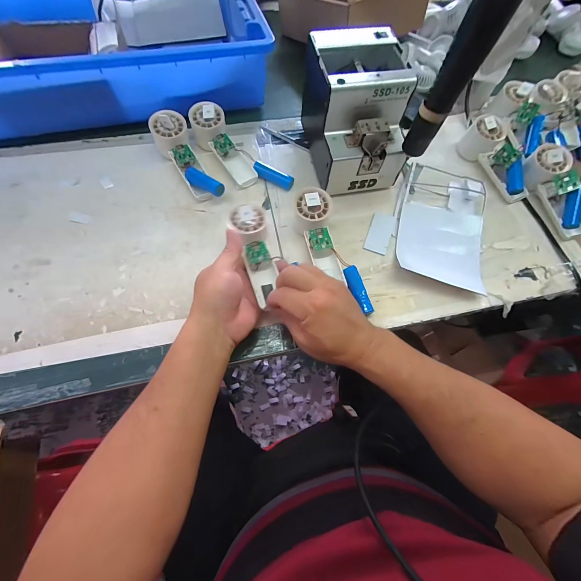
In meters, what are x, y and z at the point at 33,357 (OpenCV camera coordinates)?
(-0.329, 0.086, 0.352)

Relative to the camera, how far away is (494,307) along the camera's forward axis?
40.4 centimetres

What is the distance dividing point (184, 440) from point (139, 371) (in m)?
0.140

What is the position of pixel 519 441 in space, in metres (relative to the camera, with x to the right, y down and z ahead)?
(0.209, 0.138, 0.251)

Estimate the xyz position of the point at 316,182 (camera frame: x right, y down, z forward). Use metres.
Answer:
(0.046, -0.187, 0.474)

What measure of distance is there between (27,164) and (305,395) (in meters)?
0.954

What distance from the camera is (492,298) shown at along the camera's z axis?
0.402 metres

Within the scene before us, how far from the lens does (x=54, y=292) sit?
388 mm

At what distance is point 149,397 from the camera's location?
26.5 cm

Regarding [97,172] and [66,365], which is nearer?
[66,365]

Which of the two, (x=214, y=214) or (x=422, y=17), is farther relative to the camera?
(x=422, y=17)

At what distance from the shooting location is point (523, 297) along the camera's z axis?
1.341ft

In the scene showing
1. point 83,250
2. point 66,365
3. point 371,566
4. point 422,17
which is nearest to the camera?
point 371,566

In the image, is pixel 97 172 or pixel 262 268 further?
pixel 97 172

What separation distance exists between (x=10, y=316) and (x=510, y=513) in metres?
0.616

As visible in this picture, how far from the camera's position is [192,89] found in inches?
18.59

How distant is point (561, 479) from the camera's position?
9.05 inches

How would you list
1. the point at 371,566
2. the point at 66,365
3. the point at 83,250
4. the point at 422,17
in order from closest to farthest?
the point at 371,566
the point at 66,365
the point at 83,250
the point at 422,17

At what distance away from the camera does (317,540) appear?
23.6 centimetres

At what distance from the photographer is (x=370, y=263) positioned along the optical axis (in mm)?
425

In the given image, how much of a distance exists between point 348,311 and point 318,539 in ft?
0.669

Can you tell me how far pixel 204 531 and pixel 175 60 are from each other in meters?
0.769

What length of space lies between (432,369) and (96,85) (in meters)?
0.633
